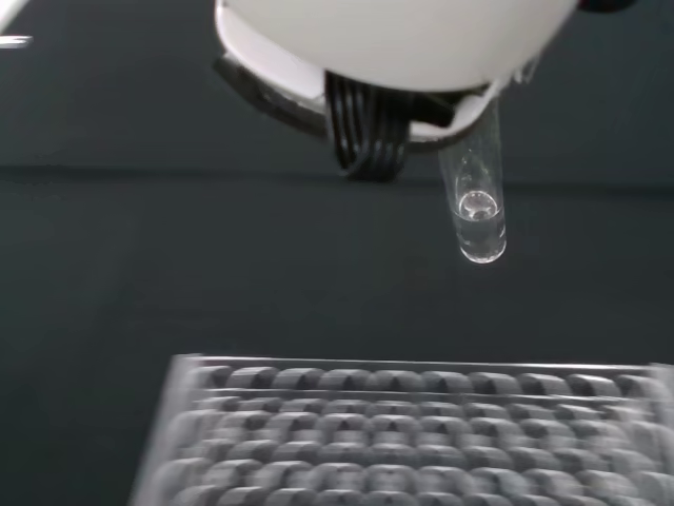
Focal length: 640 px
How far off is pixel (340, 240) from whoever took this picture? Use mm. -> 478 mm
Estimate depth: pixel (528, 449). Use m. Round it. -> 0.37 m
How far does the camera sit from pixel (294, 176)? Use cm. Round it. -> 52 cm
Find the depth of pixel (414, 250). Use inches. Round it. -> 18 in
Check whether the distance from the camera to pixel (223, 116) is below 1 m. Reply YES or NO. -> YES
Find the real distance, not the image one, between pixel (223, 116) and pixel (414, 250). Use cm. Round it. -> 23 cm
